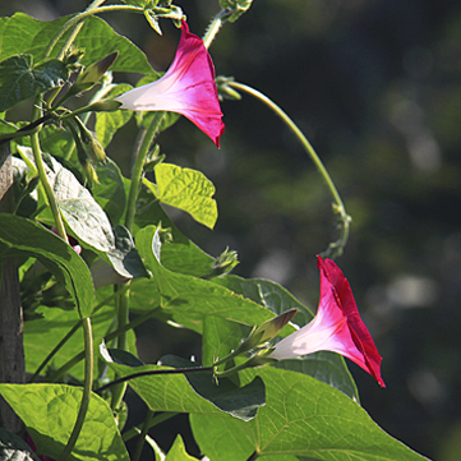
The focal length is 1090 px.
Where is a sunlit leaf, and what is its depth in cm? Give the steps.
Position in the image: (185, 192)
Edge pixels: (155, 170), (216, 213)
Apparent size = sqrt((216 - 155)**2 + (213 - 170)**2) = 75 px
True size ~ 3.1 cm
Depth = focal length * true size / apparent size = 1090 * 3.1 / 75 = 45.1 cm
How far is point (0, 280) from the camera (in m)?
0.39
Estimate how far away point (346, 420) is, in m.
0.39
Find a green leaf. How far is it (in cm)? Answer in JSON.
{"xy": [310, 433], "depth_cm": 40.7}
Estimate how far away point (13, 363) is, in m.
0.40
